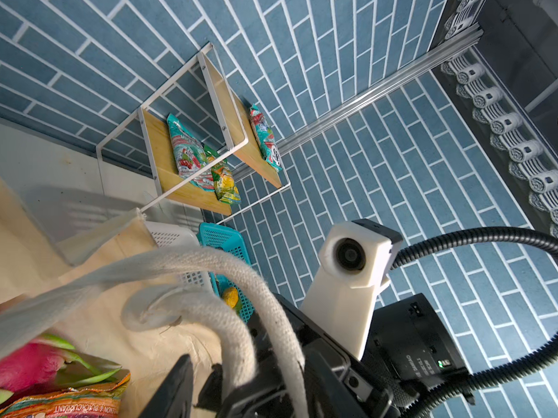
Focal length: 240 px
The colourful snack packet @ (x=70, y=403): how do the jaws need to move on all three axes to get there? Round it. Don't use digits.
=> Seven inches to the left, seven inches down, three inches forward
